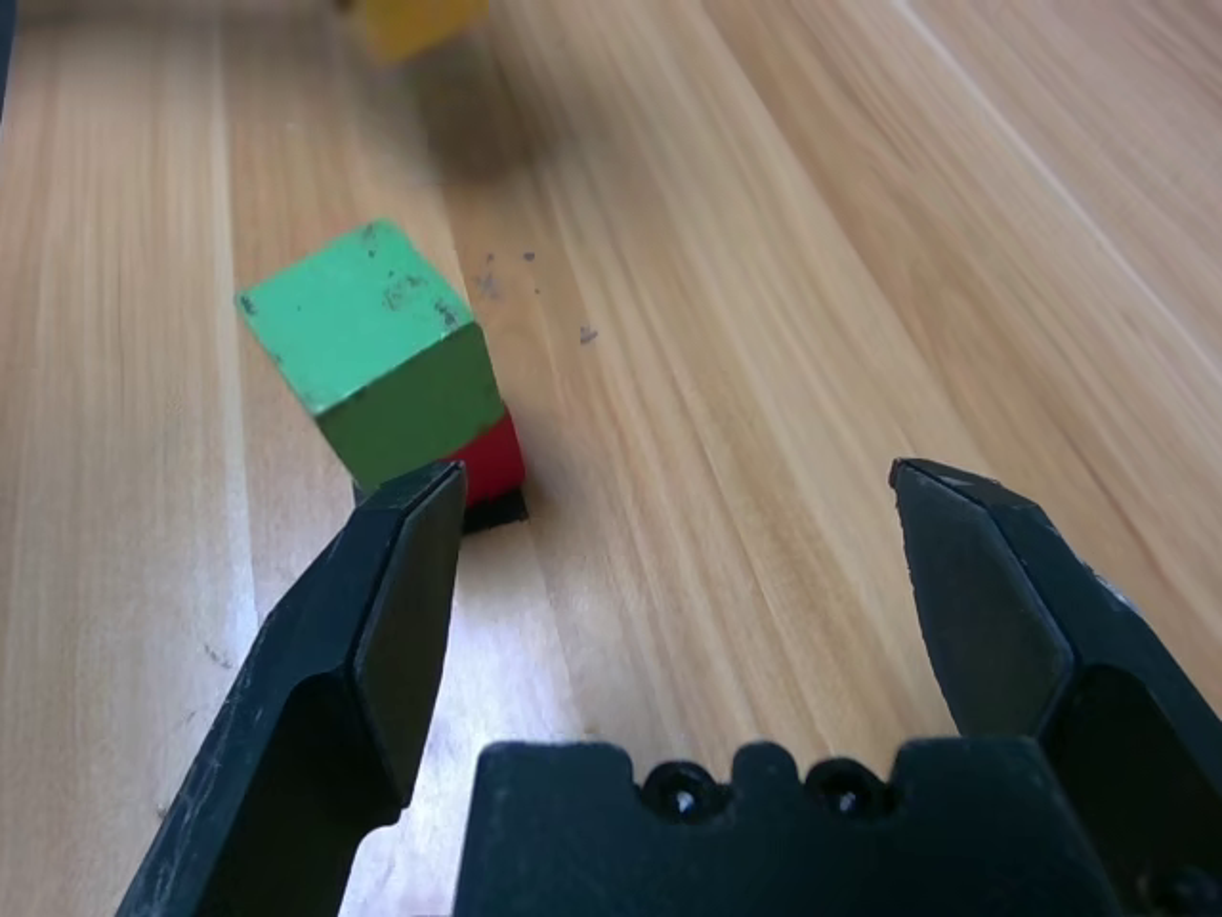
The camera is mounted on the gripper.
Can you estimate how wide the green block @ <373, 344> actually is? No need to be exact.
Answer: The green block @ <373, 344> is roughly 4cm across.
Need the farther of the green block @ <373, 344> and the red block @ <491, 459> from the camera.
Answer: Out of the green block @ <373, 344> and the red block @ <491, 459>, the one further from the camera is the red block.
